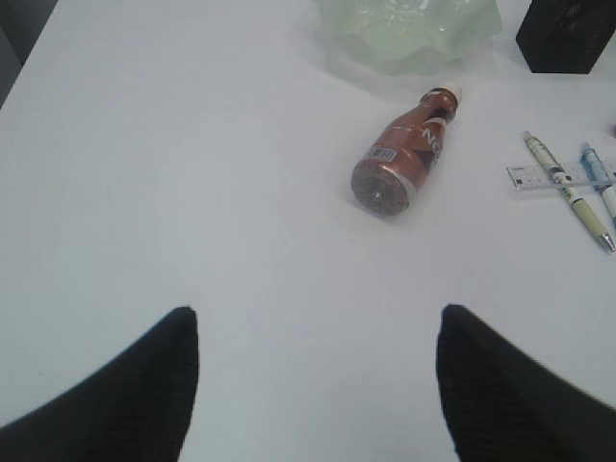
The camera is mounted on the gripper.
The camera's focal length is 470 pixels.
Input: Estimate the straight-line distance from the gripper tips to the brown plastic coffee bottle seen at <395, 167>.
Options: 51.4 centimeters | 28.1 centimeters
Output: 28.1 centimeters
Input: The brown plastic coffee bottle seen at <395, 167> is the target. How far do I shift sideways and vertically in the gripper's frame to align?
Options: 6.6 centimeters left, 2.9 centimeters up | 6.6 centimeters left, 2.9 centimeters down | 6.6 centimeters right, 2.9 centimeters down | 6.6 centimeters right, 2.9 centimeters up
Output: 6.6 centimeters right, 2.9 centimeters down
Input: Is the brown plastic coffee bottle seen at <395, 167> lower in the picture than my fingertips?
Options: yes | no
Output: no
